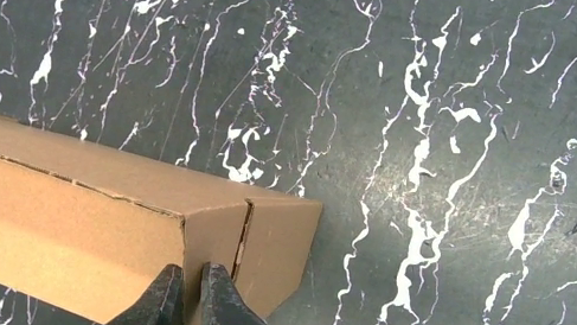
The cardboard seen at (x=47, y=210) lies to the gripper's left.
By my estimate, the cardboard is 19.5 cm from the camera.
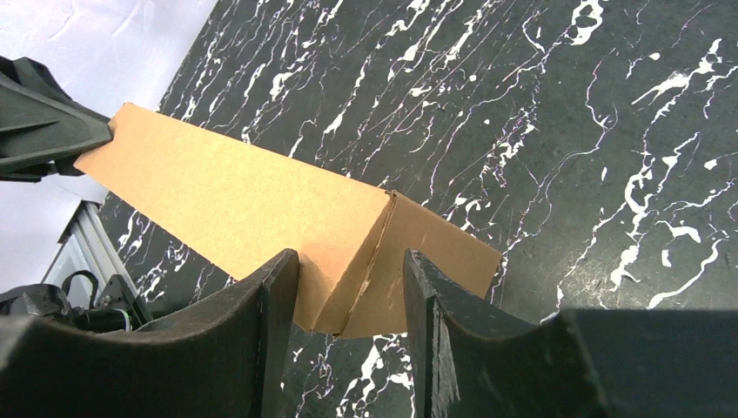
The cardboard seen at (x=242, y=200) lies to the gripper's left.
By my estimate, the cardboard is 18.1 cm from the camera.
